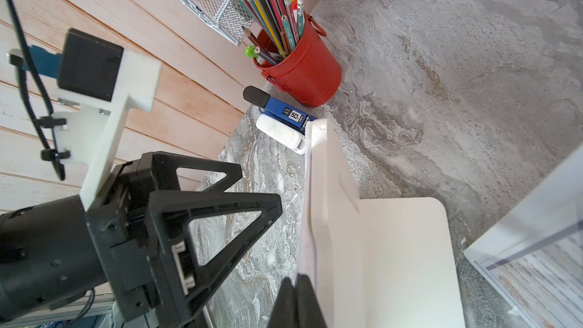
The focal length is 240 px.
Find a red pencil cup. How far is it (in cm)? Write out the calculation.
Pixel: (307, 75)
Edge pixels: (280, 90), (326, 47)
Size in the image = √((326 − 280)² + (90 − 47)²) = 63 px
Real size ≈ 9.0 cm
Distance = focal length × real size / size in the image = 240 × 9.0 / 63 = 34.3 cm
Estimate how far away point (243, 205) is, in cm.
15.4
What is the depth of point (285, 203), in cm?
39.2
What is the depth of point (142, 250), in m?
0.129
